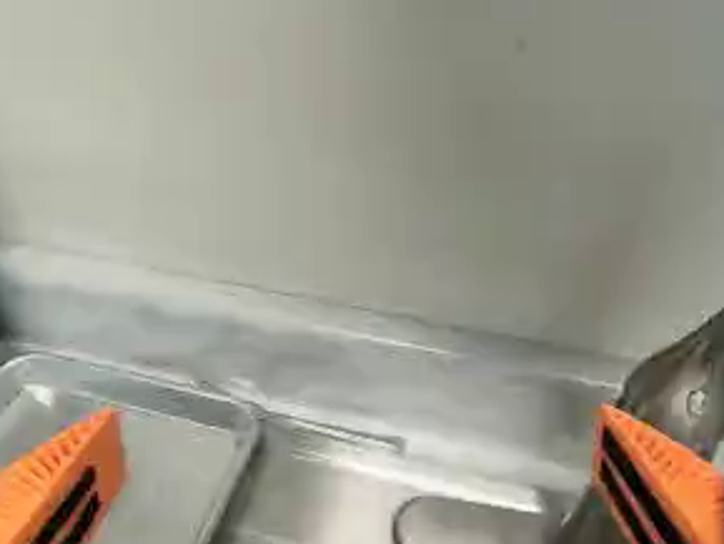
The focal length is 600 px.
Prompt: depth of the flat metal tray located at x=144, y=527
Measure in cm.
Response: 38.6 cm

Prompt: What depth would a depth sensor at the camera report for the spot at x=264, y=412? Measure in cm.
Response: 45.6 cm

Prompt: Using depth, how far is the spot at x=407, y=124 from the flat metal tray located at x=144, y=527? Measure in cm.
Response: 30.9 cm

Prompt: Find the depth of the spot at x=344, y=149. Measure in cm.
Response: 34.4 cm

